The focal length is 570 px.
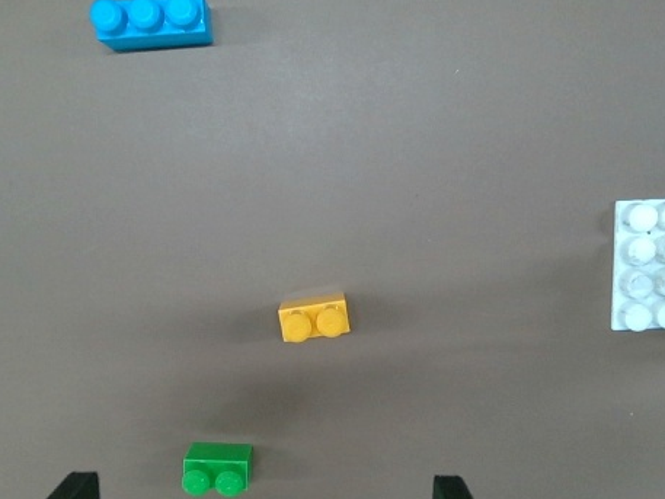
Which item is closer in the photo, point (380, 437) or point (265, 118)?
point (265, 118)

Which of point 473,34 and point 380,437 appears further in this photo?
point 380,437

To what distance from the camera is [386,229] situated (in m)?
0.546

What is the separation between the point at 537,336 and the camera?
1.856 feet

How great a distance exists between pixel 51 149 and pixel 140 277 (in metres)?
0.146

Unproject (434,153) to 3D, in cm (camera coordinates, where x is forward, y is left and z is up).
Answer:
(54.0, -9.5, 9.0)

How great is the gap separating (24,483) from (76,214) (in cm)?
29.1

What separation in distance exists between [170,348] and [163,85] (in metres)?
0.253

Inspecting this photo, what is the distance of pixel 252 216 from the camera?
540 mm

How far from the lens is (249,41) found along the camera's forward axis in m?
0.521

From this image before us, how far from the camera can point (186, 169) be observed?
532 millimetres

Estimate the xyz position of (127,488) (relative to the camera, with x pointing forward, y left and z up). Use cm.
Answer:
(56.7, 21.4, -24.9)

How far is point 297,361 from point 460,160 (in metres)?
0.250

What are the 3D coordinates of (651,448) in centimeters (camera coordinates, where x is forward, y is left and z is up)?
(58.5, -32.8, -20.6)

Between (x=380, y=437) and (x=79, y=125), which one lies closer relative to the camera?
(x=79, y=125)

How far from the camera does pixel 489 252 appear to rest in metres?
0.554

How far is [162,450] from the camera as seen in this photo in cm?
56.3

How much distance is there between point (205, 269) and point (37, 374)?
20.5 cm

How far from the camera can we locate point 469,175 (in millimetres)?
544

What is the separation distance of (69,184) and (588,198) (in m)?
0.497

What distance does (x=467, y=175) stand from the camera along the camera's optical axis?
54.4 cm
